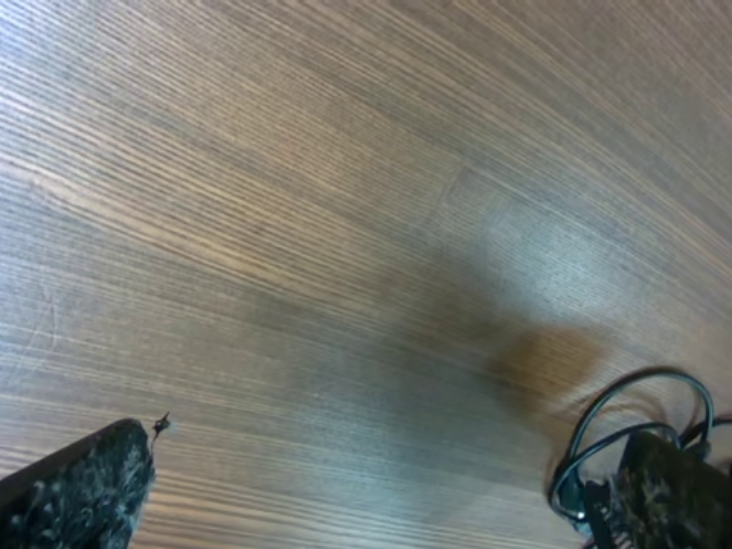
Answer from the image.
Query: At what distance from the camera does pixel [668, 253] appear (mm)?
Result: 318
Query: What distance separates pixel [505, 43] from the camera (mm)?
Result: 233
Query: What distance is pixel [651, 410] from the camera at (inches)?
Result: 15.0
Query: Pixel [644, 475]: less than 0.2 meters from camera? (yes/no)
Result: Yes
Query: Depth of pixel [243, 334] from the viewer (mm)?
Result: 254
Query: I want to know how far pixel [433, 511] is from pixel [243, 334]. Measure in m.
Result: 0.203
